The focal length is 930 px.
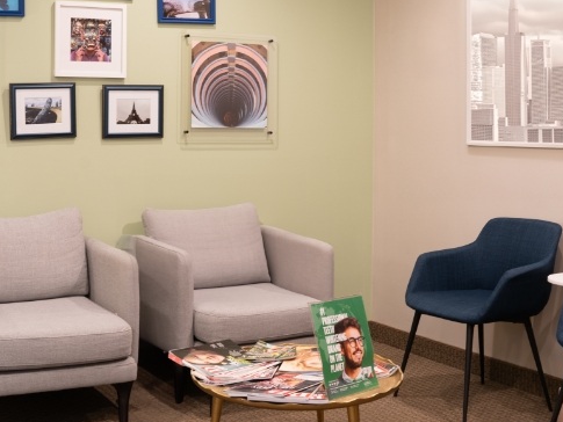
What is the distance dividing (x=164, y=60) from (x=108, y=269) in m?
1.38

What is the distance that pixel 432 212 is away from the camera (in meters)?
5.53

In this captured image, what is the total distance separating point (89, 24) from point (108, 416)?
2.08m

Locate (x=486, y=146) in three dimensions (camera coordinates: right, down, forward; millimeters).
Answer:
(1112, -351, 5131)

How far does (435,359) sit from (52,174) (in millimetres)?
2431

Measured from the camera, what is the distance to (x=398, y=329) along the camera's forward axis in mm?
5798

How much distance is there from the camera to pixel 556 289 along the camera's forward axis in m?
4.82

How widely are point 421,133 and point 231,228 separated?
51.0 inches

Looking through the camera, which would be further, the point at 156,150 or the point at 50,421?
the point at 156,150

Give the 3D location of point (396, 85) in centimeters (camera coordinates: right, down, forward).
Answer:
(70, -77, 574)

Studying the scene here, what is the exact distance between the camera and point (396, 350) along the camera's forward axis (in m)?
5.76

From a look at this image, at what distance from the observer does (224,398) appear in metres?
3.21

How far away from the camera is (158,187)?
528 cm

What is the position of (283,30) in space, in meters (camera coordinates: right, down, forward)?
(0.01, -1.09, 5.60)

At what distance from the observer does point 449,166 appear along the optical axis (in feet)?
17.7

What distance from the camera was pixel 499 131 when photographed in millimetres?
5049

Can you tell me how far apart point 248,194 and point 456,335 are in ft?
4.75

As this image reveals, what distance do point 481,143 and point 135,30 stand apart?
2.00 meters

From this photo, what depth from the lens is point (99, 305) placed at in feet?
15.0

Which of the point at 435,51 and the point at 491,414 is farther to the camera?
the point at 435,51

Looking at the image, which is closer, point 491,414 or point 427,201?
point 491,414
